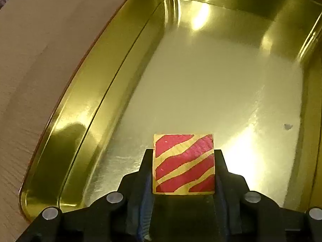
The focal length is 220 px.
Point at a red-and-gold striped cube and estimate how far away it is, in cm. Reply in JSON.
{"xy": [184, 163], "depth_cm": 10.7}
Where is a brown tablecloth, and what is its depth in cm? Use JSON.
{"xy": [8, 79], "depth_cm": 20.4}
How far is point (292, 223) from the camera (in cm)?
6.5
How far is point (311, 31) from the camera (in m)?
0.184
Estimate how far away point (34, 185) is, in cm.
10.3
